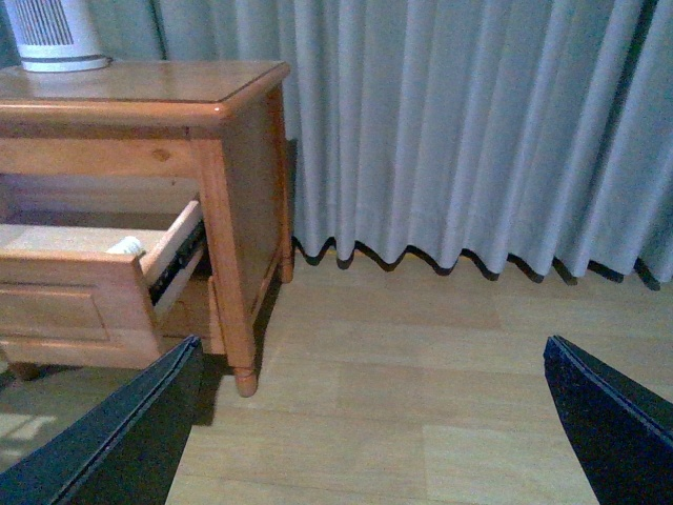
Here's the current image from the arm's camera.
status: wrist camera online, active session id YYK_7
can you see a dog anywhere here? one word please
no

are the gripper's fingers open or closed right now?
wide open

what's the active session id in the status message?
YYK_7

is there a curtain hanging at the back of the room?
yes, there is

Next: depth of the spot at (450, 271) minus depth of the spot at (573, 385). I need it in centimetres. No need to be exact.
101

